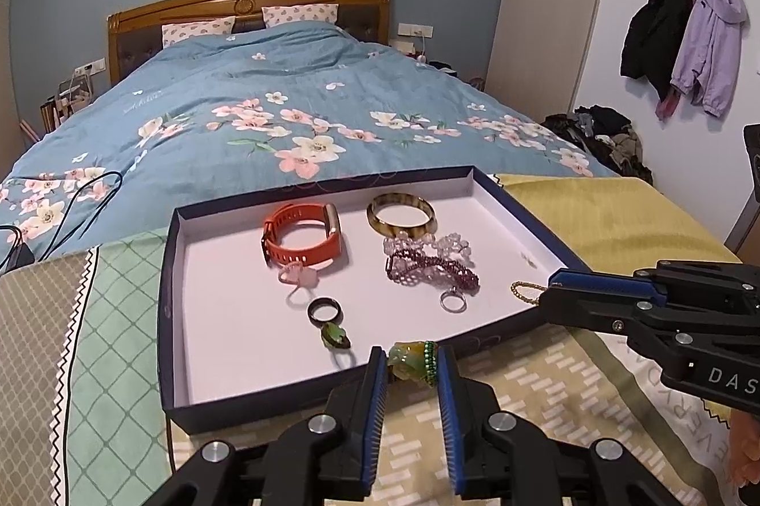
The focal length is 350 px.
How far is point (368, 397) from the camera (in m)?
0.09
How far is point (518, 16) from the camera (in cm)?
194.0
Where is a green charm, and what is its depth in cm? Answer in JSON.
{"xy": [408, 355], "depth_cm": 12.2}
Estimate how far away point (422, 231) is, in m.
0.30
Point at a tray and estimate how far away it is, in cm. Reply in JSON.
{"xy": [167, 310], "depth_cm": 18.0}
